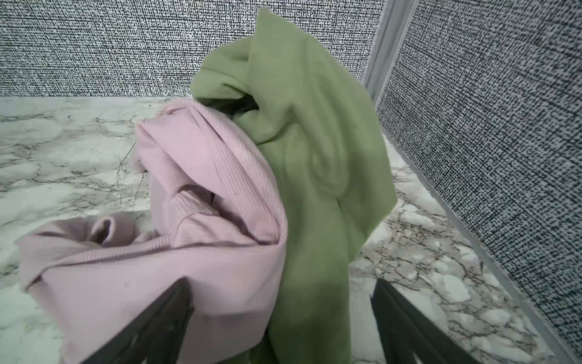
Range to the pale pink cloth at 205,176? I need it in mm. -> Approximately 106 mm.
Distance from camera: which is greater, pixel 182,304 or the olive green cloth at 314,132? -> I think the olive green cloth at 314,132.
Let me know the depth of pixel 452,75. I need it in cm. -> Close to 29.0 cm.
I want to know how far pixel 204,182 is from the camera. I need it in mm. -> It's about 106 mm away.
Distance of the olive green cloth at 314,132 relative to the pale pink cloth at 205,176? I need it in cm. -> Straight line: 6.2 cm.
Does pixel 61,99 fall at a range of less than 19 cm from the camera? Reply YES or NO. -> NO.
